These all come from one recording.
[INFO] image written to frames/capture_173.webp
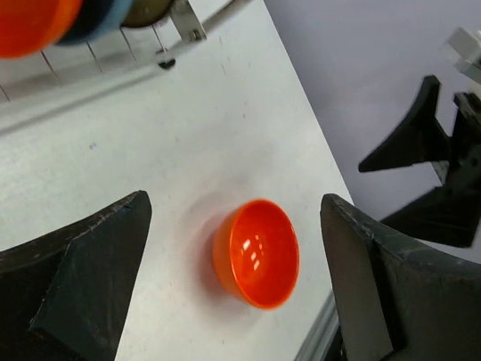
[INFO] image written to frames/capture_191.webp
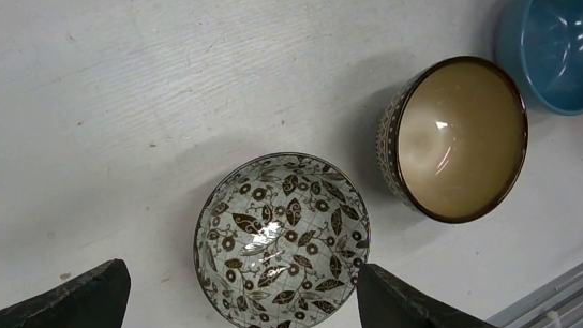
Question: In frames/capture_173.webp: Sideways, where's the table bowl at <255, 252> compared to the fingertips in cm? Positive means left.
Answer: -1.5

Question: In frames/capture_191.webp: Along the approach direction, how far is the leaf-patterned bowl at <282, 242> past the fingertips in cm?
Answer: 10.7

